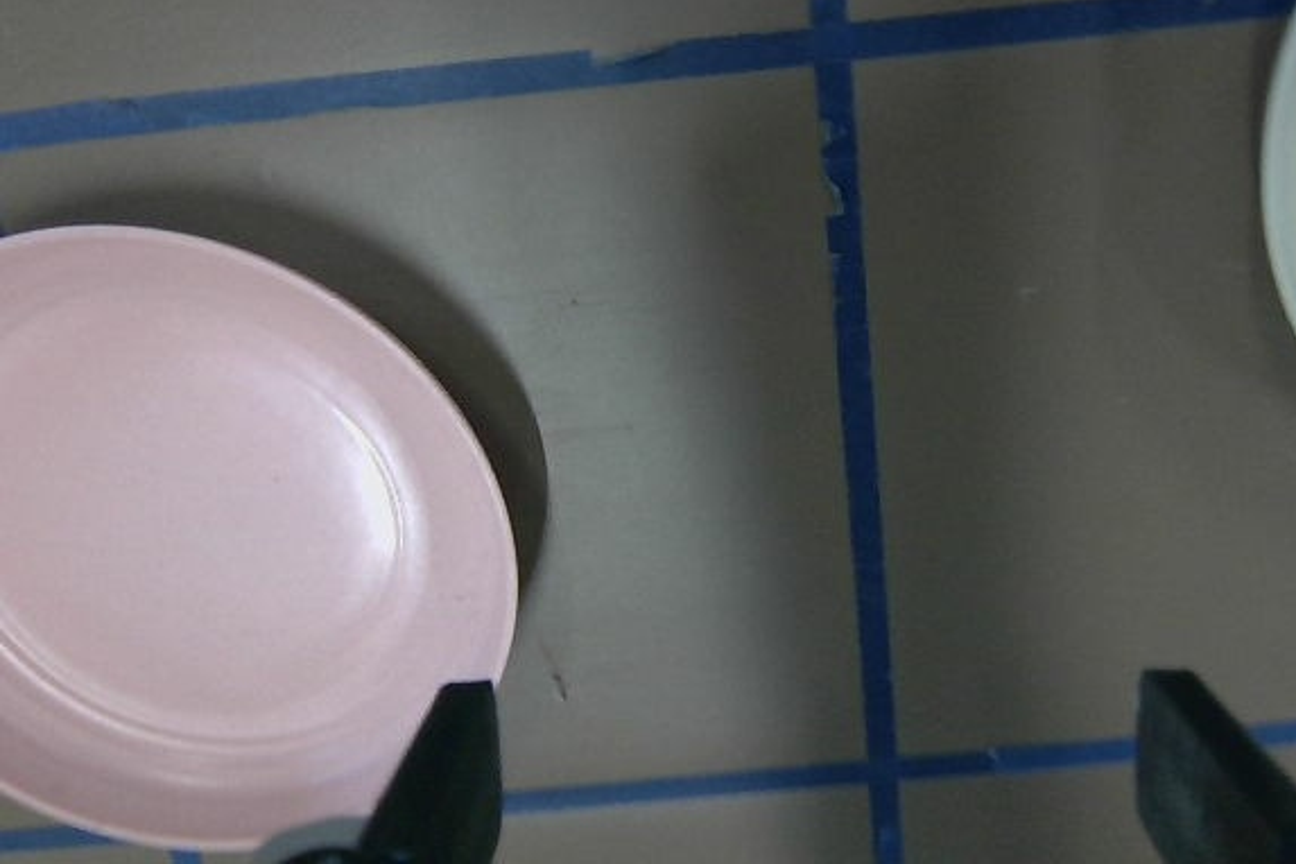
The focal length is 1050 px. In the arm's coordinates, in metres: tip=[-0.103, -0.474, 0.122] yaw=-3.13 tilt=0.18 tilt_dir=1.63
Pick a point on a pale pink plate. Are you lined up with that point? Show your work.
Pale pink plate: pixel (258, 541)
Going straight down, the gripper lands at: (769, 368)
Offset right in the image ≈ -0.159 m
Offset up in the image ≈ -0.052 m
Image right, in the arm's axes = (cos(yaw), sin(yaw)) = (cos(-3.13), sin(-3.13)) = (-1.000, -0.012)
Image up, in the arm's axes = (-sin(yaw), cos(yaw)) = (0.012, -1.000)
Move = offset right × image right + offset up × image up = -0.159 × (-1.000, -0.012) + (-0.052) × (0.012, -1.000) = (0.158, 0.054) m
Goal = tip + move = (-0.103, -0.474) + (0.158, 0.054) = (0.055, -0.420) m
Distance to move = √(0.158² + 0.054²) = 0.167 m
Lined up (within 0.02 m)? 0.167 ≥ 0.02, so no
